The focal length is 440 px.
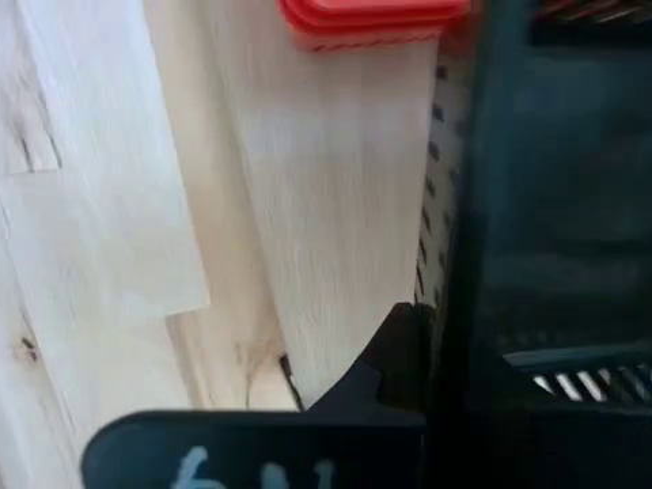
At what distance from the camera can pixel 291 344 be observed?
0.608ft

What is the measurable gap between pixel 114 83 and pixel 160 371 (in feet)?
0.43

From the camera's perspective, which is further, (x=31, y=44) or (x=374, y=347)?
(x=31, y=44)

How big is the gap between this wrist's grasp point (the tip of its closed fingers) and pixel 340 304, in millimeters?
82

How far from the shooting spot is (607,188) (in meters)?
0.16

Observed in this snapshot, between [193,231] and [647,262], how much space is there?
196 mm

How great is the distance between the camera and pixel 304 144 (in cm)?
17.8

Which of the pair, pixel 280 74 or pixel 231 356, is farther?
pixel 231 356

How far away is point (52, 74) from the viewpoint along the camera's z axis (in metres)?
0.19

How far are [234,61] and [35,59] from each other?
3.43 inches

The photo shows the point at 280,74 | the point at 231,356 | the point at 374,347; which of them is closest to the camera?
the point at 374,347

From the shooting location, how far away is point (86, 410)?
20.7cm

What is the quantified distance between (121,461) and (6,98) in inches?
8.00

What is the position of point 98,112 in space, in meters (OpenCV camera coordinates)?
(-0.097, -0.057, 0.197)

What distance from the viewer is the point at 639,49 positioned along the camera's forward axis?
0.485 feet

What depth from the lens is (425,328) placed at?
8.8 cm

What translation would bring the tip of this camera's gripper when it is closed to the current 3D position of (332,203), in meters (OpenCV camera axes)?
(-0.017, -0.036, 0.075)

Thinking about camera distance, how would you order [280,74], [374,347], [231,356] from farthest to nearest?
[231,356] → [280,74] → [374,347]

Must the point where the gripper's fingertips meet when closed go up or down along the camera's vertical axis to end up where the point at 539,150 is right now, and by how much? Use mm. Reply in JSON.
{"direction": "up", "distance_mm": 53}

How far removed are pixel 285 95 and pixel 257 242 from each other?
0.248 feet

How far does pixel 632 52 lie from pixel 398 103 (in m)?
0.09

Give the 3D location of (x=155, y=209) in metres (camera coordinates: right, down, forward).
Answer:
(-0.077, -0.016, 0.207)

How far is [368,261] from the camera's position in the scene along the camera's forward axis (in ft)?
0.62

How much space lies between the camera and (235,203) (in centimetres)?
21.6

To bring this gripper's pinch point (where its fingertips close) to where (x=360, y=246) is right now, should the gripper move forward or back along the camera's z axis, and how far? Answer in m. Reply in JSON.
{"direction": "forward", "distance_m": 0.080}

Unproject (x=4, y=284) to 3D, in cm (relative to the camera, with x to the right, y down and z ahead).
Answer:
(-13.4, 1.7, 19.4)
